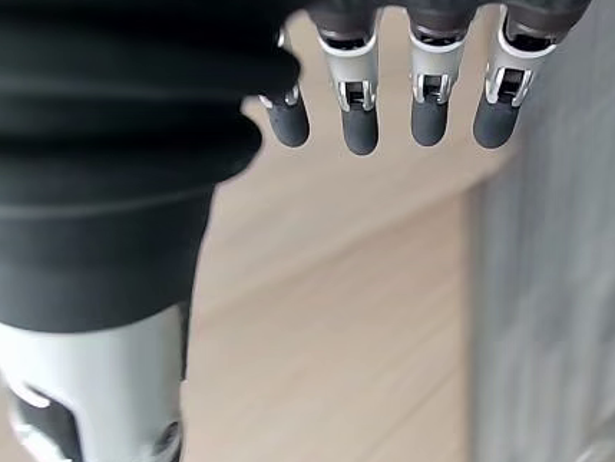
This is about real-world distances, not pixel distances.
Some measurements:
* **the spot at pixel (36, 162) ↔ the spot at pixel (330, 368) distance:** 742mm
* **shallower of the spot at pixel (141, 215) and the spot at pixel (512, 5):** The spot at pixel (141, 215)
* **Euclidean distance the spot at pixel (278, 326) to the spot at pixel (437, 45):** 553mm
